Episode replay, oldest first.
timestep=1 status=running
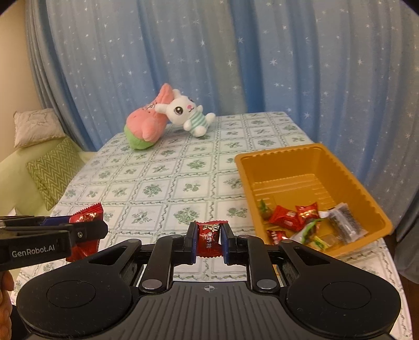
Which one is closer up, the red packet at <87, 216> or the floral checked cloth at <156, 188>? The red packet is nearer.
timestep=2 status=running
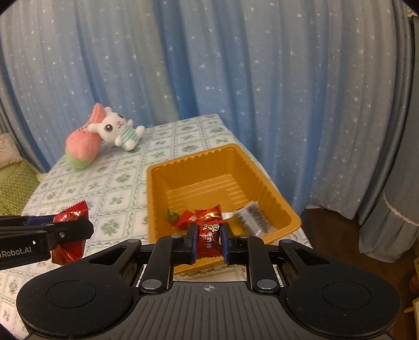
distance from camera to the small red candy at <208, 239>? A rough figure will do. Roughly 5 inches.
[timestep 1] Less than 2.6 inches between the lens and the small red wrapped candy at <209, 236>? no
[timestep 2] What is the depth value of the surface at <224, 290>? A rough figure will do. 2 inches from the camera.
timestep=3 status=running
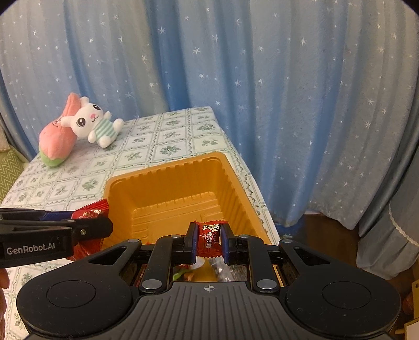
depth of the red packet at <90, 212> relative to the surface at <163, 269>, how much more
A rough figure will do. The gap is 4 inches.
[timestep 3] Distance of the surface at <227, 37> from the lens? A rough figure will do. About 22 inches.
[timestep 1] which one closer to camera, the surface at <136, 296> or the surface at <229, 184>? The surface at <136, 296>, I think.
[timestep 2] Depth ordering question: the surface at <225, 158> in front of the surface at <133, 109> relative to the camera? yes
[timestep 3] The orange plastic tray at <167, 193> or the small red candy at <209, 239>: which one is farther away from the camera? I think the orange plastic tray.
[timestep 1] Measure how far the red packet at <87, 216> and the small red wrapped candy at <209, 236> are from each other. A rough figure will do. Best guess: 5 inches.
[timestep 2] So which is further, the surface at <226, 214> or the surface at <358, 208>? The surface at <358, 208> sits farther back.
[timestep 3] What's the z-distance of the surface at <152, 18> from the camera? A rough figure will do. 20 inches, roughly.
